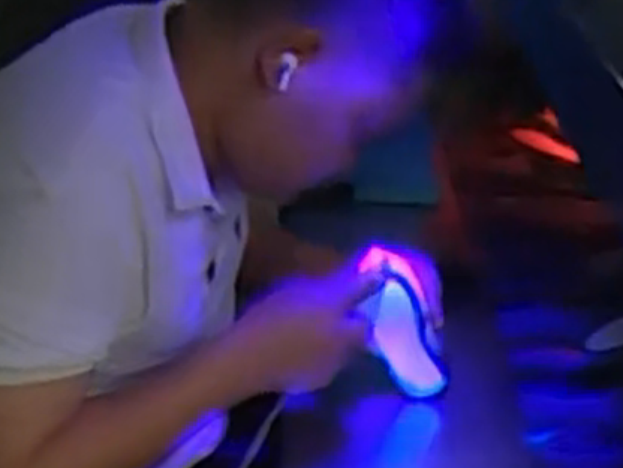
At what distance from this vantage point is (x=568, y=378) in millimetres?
1304

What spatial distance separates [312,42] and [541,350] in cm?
59.2

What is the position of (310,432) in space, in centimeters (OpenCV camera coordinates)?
(0.0, 18.9, 111.2)

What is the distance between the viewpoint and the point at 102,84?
96.1cm

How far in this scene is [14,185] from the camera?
90.8cm

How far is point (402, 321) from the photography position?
1.07 meters

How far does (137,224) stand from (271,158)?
133 mm

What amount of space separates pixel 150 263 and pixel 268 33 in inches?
8.18

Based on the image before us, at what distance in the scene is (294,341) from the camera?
985mm

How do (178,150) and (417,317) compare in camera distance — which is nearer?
(178,150)

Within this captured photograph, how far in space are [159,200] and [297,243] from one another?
36.5cm

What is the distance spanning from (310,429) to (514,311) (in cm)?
41.4

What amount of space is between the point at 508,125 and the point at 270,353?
86.3 cm

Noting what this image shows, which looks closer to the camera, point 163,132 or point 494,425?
point 163,132

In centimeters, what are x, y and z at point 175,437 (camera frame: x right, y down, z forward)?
(-11.5, 17.5, 101.9)

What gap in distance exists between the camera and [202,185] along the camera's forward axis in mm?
974

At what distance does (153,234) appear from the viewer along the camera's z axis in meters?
0.97

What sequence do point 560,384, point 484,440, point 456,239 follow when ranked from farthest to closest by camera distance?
point 456,239 > point 560,384 > point 484,440

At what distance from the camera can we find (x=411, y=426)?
3.791 feet

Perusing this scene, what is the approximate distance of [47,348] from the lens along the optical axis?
865 mm

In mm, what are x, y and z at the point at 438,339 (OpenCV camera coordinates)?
(123, 103, 1132)

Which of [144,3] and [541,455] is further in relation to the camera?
[541,455]

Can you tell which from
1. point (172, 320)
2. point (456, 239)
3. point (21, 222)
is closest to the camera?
point (21, 222)
